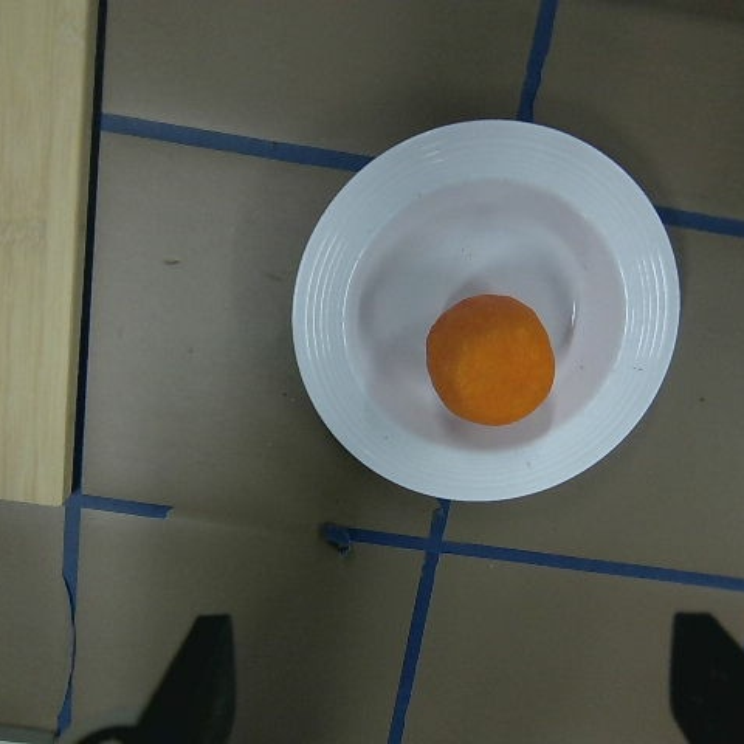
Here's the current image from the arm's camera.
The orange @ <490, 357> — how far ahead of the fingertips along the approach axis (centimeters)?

22.4 cm forward.

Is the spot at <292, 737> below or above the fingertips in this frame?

The spot at <292, 737> appears below the fingertips in the frame.

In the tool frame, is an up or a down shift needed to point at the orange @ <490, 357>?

You'd move up.

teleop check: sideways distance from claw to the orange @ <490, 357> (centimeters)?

Just about 3.9 cm to the right.

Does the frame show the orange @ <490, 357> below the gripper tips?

No.

